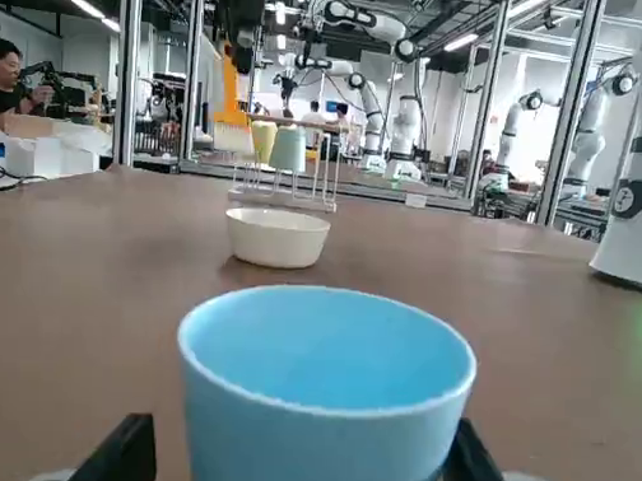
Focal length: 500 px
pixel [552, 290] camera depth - 60.3cm.
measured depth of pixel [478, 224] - 117.0cm.
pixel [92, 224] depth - 61.1cm.
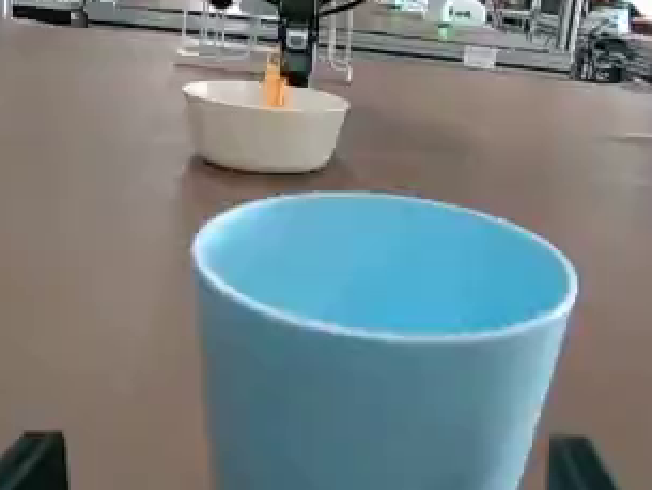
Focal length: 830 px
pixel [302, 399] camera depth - 14.7cm.
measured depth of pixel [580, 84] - 131.4cm.
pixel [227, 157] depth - 55.6cm.
